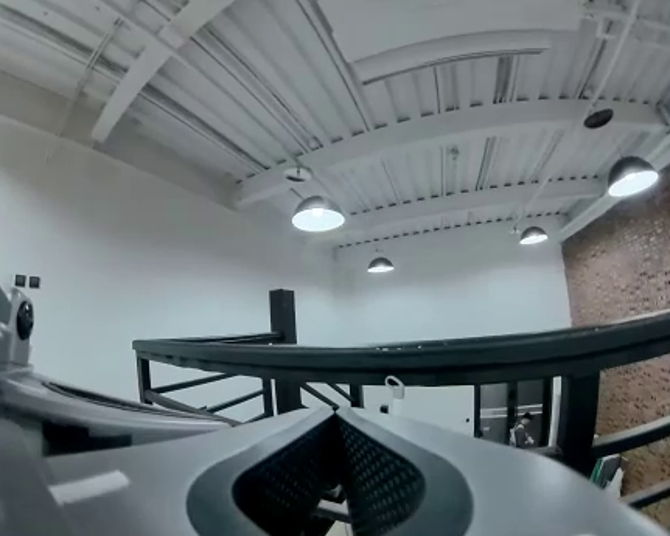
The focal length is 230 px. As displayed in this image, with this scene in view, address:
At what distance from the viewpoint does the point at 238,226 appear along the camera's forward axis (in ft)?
10.362

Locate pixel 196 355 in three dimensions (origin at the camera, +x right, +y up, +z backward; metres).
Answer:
(-0.410, -0.249, -0.604)

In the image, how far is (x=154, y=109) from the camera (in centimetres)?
171.2

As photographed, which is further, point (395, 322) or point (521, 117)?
point (395, 322)

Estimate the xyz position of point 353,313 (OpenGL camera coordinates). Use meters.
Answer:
(0.468, -1.131, -5.788)

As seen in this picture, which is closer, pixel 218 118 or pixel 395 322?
pixel 218 118

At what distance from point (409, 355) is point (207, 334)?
2740mm

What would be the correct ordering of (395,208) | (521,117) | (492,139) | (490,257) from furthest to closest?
(490,257) > (395,208) > (492,139) > (521,117)

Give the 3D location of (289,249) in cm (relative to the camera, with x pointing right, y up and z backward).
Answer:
(-81.5, 34.4, -421.6)

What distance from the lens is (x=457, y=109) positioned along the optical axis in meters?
1.999

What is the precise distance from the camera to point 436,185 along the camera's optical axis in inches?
137.33

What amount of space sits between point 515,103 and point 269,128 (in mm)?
2491

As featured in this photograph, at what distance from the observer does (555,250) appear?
4.198 metres

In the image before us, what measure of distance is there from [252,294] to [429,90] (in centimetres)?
320.2

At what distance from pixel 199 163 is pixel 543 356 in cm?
340.8

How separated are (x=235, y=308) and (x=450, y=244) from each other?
4723 millimetres

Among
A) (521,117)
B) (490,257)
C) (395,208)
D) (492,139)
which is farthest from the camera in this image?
(490,257)

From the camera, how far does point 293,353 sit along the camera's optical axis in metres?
0.454

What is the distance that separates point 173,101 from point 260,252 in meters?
2.250

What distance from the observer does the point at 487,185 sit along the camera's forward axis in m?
3.395

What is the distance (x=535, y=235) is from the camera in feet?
10.909

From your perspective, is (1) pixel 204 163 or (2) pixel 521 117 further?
(1) pixel 204 163

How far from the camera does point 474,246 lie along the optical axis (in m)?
4.944
